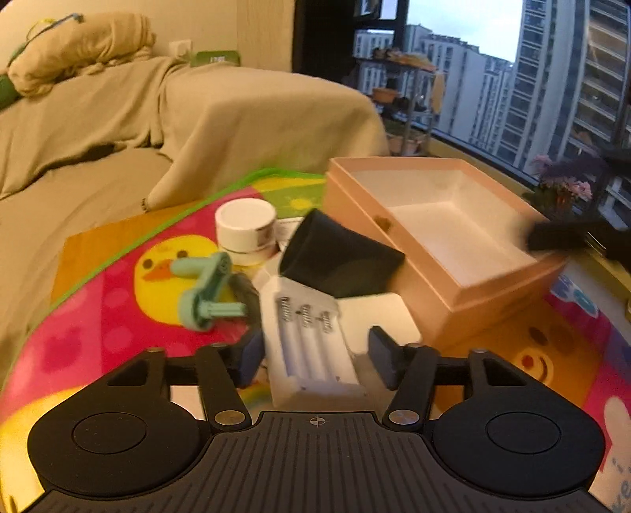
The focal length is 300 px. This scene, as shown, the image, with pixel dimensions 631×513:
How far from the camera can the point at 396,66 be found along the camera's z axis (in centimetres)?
186.6

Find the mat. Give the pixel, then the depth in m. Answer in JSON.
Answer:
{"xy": [118, 312], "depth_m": 0.193}

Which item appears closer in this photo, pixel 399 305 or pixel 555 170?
pixel 399 305

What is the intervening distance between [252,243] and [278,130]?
0.626 feet

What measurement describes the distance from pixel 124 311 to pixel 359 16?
3.184m

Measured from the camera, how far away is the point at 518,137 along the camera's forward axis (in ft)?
5.550

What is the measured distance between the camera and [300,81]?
403 millimetres

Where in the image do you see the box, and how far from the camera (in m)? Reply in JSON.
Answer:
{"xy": [446, 237], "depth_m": 0.319}

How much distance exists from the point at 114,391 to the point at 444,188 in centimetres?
40.4

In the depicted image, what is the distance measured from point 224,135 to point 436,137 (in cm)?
227.0

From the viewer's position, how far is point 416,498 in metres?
0.036

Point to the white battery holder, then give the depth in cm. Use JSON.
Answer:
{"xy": [308, 347], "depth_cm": 14.2}

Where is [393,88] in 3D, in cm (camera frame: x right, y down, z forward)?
(70.1, -154.2, 224.9)

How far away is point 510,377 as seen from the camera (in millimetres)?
68

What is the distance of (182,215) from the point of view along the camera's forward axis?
30.7cm

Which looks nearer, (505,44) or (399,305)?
(399,305)

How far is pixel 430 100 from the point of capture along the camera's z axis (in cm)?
188.6

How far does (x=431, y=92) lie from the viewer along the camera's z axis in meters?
1.855

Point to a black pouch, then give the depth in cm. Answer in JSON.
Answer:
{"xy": [339, 261], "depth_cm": 18.1}

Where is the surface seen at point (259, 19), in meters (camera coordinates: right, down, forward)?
(-0.151, -0.656, 0.593)

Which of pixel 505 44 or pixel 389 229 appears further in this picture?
pixel 505 44
